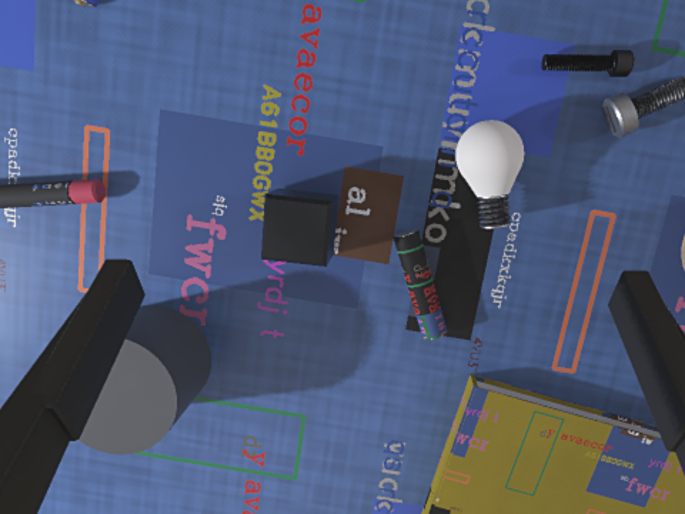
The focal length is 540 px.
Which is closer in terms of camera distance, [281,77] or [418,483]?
[281,77]

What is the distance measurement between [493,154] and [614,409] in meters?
0.13

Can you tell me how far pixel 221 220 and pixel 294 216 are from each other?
0.140 feet

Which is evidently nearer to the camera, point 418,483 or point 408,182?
point 408,182

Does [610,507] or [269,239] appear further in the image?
[610,507]

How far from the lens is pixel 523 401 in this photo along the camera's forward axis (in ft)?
0.70

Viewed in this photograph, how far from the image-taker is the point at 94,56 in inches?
8.49

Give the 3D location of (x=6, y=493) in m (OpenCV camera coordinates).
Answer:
(-0.049, 0.034, 0.082)

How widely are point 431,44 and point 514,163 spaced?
5.6cm

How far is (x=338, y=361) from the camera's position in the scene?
23.2 centimetres

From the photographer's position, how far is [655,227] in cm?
20.6

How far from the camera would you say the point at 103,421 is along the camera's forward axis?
0.21 metres

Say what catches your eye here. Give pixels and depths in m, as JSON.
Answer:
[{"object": "pen", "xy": [14, 196], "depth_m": 0.222}, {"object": "cylinder", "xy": [149, 381], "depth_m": 0.202}, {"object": "bolt", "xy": [592, 63], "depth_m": 0.190}, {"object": "bulb", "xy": [491, 167], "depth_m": 0.185}, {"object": "battery", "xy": [420, 284], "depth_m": 0.211}, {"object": "block", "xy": [298, 227], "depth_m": 0.197}]

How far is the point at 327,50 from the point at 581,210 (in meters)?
0.12

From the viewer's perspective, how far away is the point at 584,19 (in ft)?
0.63

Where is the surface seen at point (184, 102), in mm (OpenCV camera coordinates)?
(-61, -60, 216)

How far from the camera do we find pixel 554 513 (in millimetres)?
224

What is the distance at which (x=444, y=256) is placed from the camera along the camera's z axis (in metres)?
0.22
